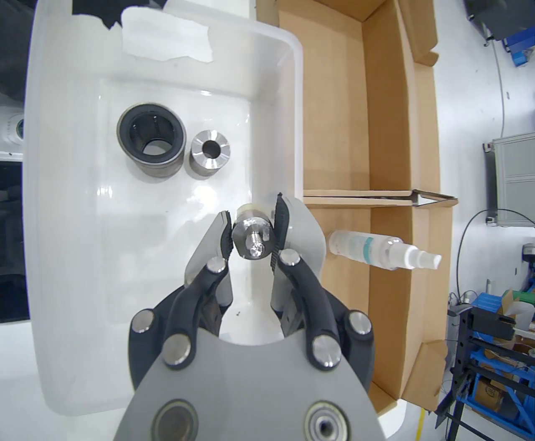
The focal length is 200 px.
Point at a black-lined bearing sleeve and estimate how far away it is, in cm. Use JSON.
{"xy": [151, 139], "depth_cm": 21.4}
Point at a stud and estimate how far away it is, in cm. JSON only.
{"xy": [246, 231], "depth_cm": 11.0}
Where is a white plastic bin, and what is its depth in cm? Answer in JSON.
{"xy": [292, 125], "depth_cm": 18.1}
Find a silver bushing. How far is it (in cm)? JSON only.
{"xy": [210, 153], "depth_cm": 20.8}
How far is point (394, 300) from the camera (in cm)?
30.9
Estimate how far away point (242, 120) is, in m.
0.259
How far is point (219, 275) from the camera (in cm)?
8.5
